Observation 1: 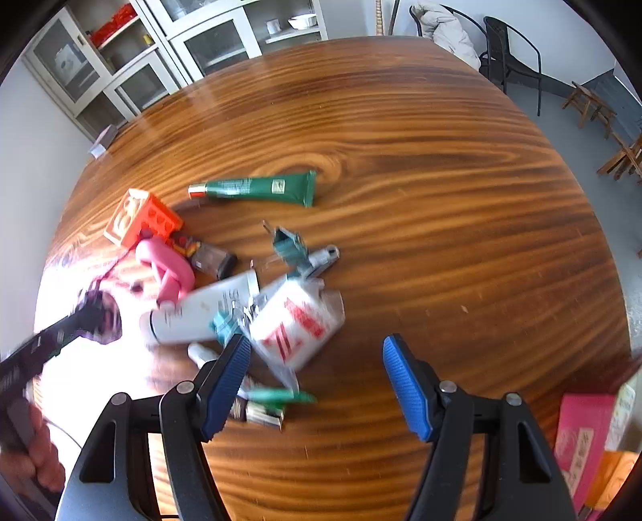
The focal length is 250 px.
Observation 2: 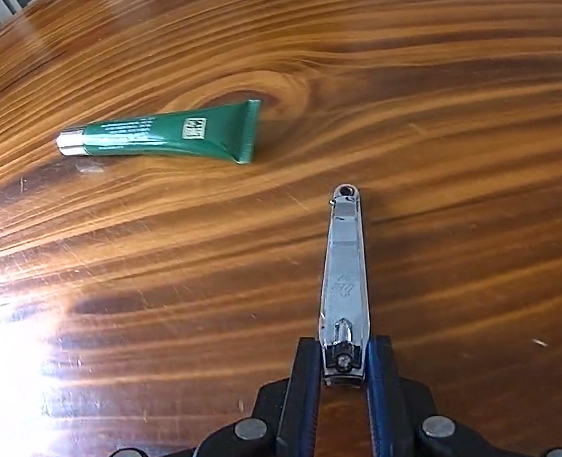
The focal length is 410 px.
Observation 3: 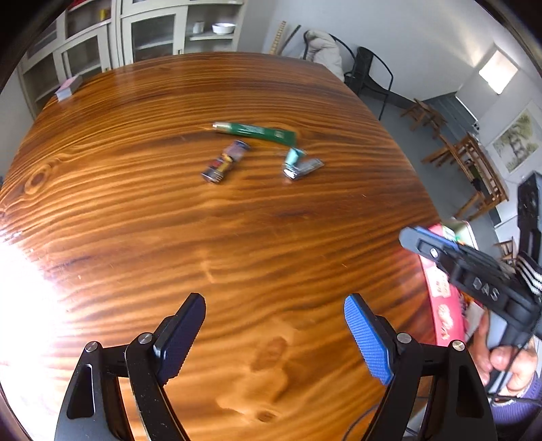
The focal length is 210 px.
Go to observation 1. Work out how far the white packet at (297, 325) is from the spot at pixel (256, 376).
0.059 meters
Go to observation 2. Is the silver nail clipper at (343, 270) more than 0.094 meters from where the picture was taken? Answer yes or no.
yes
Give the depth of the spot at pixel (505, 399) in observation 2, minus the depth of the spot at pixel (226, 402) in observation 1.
0.027 meters
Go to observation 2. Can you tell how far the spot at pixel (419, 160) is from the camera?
0.158 meters
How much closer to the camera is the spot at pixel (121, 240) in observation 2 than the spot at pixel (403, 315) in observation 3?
0.060 meters
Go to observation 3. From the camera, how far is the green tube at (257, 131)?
0.276 meters
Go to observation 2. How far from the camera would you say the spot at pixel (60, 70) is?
0.300 meters
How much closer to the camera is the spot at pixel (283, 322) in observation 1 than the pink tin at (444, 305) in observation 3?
0.113 meters
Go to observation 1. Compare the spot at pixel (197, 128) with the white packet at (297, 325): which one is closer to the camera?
the white packet at (297, 325)
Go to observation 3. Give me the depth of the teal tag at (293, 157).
0.261 meters
